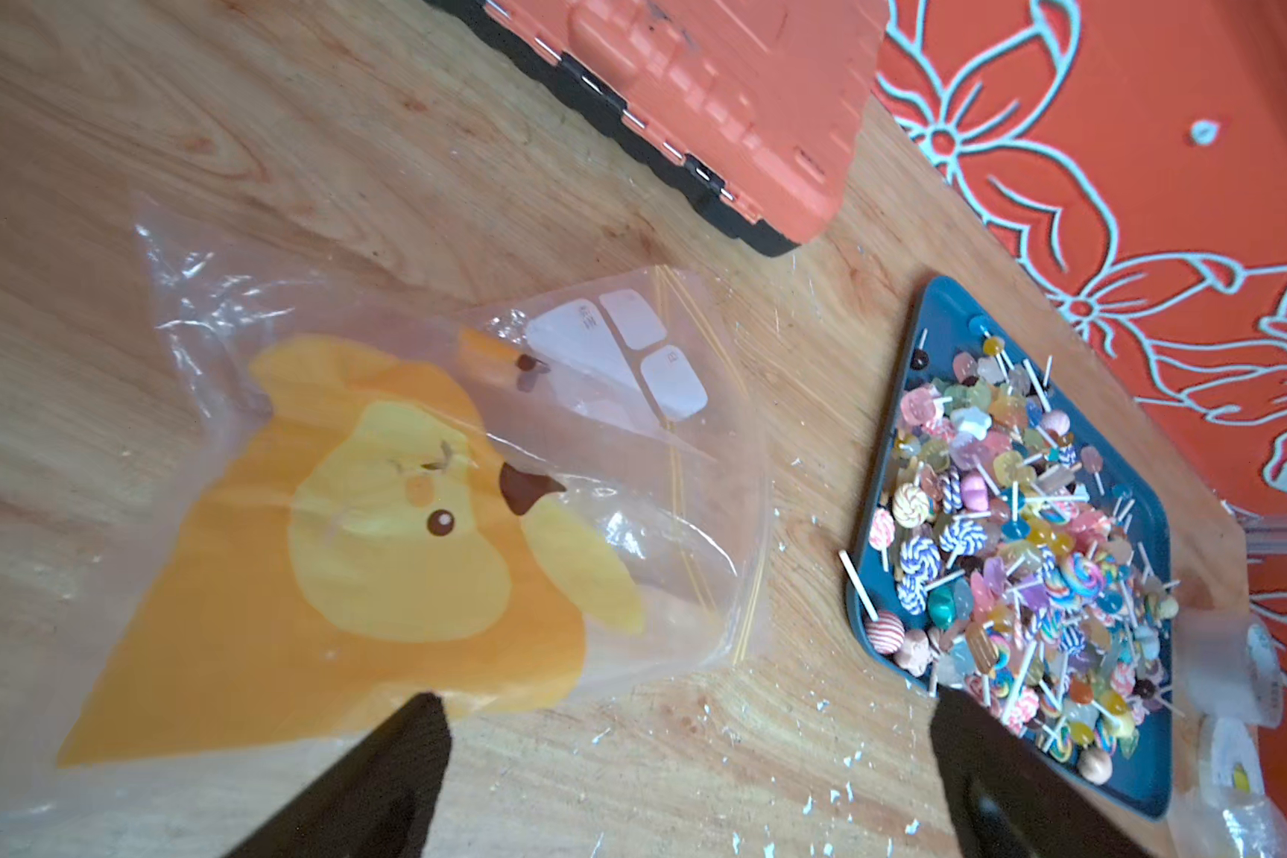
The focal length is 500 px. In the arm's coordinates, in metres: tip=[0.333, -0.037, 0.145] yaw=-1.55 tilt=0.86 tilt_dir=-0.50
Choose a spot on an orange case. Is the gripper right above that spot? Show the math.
Orange case: pixel (738, 82)
Spot straight below the gripper: (526, 638)
Offset right in the image ≈ 0.068 m
Offset up in the image ≈ 0.239 m
Image right, in the arm's axes = (cos(yaw), sin(yaw)) = (cos(-1.55), sin(-1.55)) = (0.021, -1.000)
Image up, in the arm's axes = (-sin(yaw), cos(yaw)) = (1.000, 0.021)
Move = offset right * image right + offset up * image up = 0.068 * (0.021, -1.000) + 0.239 * (1.000, 0.021) = (0.240, -0.063) m
Target = tip + move = (0.333, -0.037) + (0.240, -0.063) = (0.573, -0.100) m
Length of the move = sqrt(0.240^2 + (-0.063)^2) = 0.248 m
Lined up (within 0.02 m)? 0.248 >= 0.02, so no
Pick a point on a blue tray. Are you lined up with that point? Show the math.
Blue tray: pixel (952, 314)
Spot straight below the gripper: (526, 638)
Offset right in the image ≈ 0.311 m
Offset up in the image ≈ 0.207 m
Image right, in the arm's axes = (cos(yaw), sin(yaw)) = (cos(-1.55), sin(-1.55)) = (0.021, -1.000)
Image up, in the arm's axes = (-sin(yaw), cos(yaw)) = (1.000, 0.021)
Move = offset right * image right + offset up * image up = 0.311 * (0.021, -1.000) + 0.207 * (1.000, 0.021) = (0.214, -0.307) m
Target = tip + move = (0.333, -0.037) + (0.214, -0.307) = (0.547, -0.344) m
Length of the move = sqrt(0.214^2 + (-0.307)^2) = 0.374 m
Lined up (within 0.02 m)? 0.374 >= 0.02, so no
